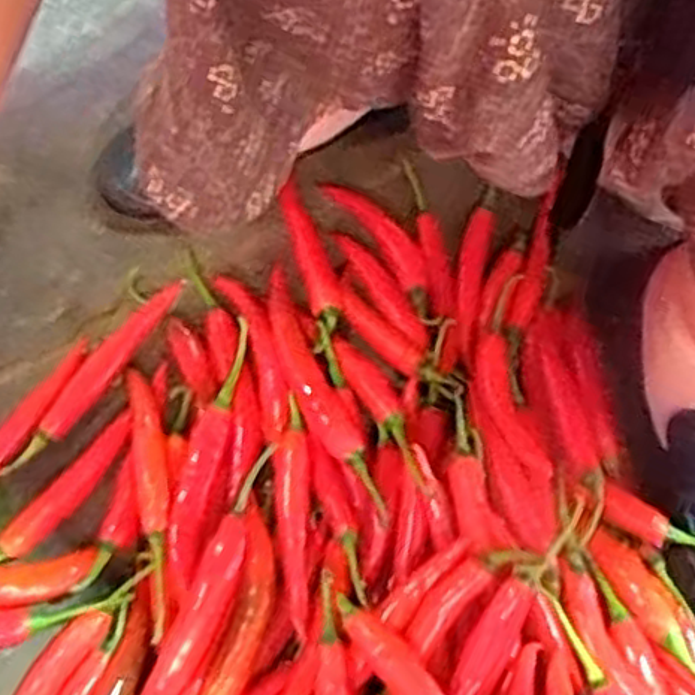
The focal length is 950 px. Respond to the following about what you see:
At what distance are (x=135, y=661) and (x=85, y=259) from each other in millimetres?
253

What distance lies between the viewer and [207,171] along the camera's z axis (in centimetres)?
31.8

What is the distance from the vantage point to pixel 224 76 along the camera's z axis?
0.271 meters

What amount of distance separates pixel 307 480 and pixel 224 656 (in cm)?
10.0

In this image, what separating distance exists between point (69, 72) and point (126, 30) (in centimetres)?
5.5

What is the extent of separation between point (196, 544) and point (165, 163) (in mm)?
261

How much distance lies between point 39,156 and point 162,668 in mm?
348

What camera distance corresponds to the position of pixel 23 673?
19.93 inches

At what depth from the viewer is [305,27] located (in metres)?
0.267

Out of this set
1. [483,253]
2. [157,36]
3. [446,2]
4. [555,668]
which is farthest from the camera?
[157,36]

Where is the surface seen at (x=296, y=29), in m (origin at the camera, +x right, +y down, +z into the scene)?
(-0.015, -0.093, 0.271)

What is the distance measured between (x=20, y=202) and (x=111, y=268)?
0.079 m

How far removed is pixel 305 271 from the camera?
60.0cm

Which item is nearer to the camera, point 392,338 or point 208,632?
point 208,632

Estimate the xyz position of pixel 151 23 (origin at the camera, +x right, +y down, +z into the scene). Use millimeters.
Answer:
(-146, -242, 687)

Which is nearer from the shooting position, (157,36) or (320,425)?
(320,425)

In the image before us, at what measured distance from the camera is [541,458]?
1.729 feet

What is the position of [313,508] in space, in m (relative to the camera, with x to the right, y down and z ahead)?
(-0.019, 0.088, 0.529)

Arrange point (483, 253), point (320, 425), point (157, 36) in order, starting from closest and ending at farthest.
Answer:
point (320, 425), point (483, 253), point (157, 36)

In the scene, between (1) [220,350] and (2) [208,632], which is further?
(1) [220,350]

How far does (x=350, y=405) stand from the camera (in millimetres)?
556

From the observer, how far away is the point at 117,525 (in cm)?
51.7

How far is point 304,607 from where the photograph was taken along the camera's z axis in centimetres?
51.3
